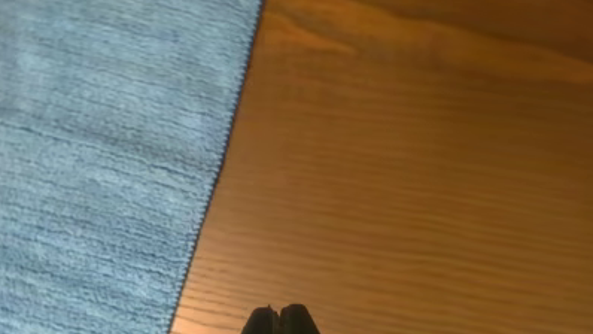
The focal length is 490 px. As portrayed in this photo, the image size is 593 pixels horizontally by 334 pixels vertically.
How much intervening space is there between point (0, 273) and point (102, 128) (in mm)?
90

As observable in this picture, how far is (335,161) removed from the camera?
9.09 inches

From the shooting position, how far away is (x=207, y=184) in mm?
232

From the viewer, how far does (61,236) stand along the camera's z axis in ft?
0.766

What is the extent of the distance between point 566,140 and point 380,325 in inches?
4.85

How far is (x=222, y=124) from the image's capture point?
0.230 m

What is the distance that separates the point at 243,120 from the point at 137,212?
0.069m

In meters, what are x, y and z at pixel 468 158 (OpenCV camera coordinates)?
(0.080, -0.004, 0.231)

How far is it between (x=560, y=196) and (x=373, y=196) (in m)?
0.088

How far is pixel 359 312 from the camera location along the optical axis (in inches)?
9.27

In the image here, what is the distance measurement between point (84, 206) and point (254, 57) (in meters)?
0.110

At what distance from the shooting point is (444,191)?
0.760ft

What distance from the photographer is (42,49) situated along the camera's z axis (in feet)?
0.745

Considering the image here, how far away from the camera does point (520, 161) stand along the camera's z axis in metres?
0.231

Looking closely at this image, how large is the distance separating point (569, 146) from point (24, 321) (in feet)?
0.914

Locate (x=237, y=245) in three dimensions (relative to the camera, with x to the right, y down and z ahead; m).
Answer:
(-0.029, 0.038, 0.234)

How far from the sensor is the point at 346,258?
23.4 centimetres

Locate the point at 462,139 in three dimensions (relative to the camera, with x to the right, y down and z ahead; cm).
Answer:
(7.7, -1.3, 23.0)
